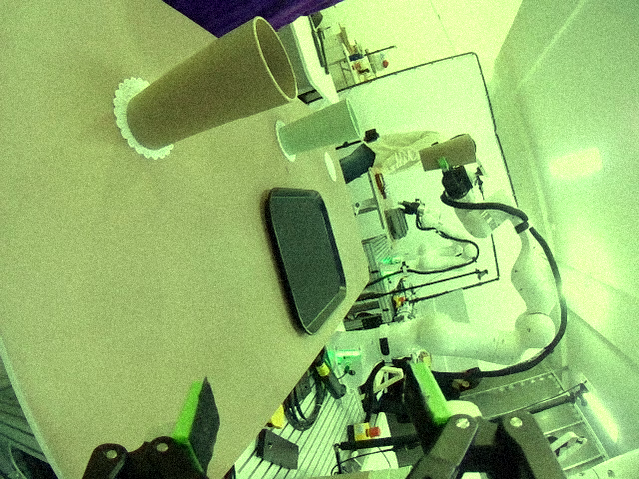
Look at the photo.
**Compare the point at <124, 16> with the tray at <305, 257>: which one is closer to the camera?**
The point at <124, 16>.

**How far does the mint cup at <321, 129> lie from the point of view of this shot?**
About 70.0cm.

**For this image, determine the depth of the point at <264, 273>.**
About 52.3cm.

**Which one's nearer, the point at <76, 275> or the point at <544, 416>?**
The point at <76, 275>.

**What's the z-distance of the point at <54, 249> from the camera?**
About 20.9cm.

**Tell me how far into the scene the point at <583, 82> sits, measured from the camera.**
About 230.1cm.

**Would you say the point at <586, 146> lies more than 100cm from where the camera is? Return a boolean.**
True

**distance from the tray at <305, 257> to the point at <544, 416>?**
About 359.5cm.

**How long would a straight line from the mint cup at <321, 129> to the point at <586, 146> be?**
About 319.2cm.

